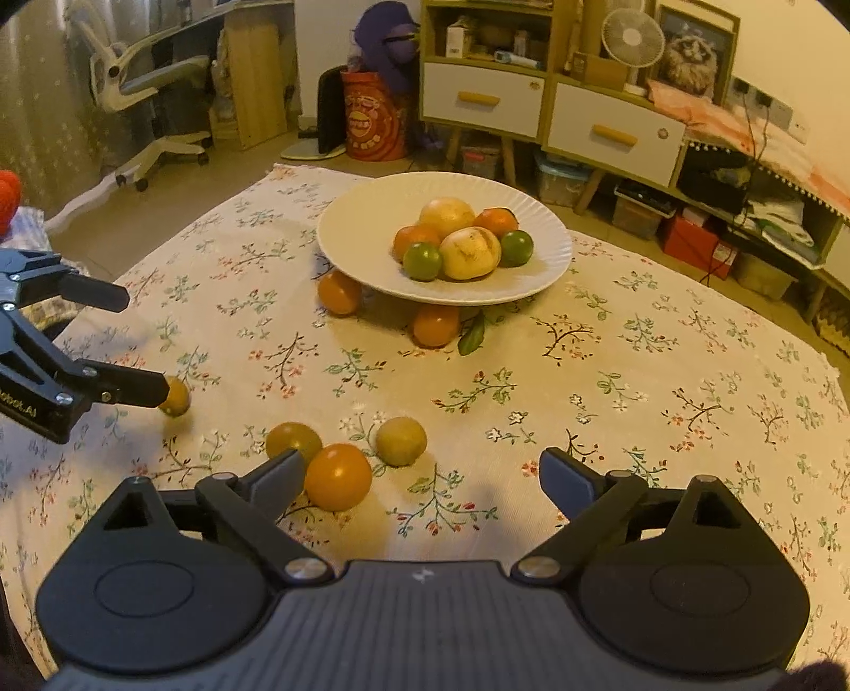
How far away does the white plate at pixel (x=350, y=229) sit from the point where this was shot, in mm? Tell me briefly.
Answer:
320mm or so.
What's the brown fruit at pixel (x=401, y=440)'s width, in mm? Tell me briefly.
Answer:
Around 29mm across.
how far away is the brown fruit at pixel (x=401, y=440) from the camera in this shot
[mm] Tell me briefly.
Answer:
About 205mm from the camera.
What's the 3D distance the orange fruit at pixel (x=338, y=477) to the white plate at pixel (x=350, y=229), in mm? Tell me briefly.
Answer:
My estimate is 217mm.
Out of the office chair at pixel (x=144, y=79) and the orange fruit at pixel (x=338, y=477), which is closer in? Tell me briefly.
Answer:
The orange fruit is nearer.
